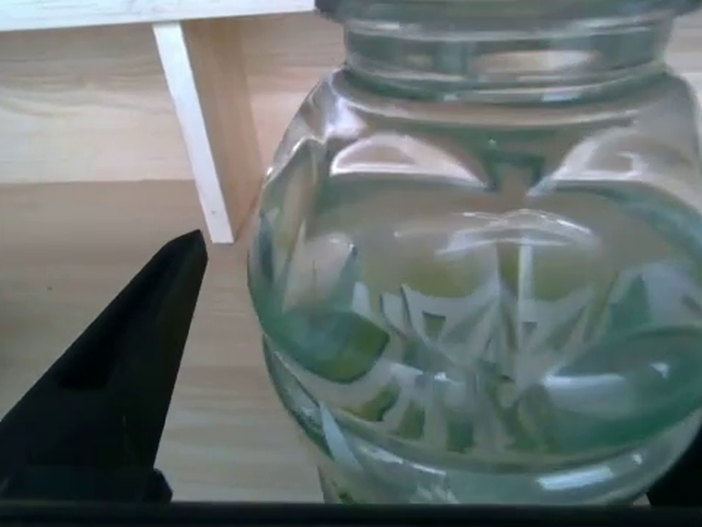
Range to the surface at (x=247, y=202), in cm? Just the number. 40.8
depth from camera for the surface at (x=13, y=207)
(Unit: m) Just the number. 0.453
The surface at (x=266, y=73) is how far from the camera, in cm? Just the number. 38.9
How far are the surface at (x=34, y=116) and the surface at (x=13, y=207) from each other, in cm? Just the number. 8.9
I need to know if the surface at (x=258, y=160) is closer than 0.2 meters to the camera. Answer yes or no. No.
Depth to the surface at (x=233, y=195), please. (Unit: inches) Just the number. 15.0
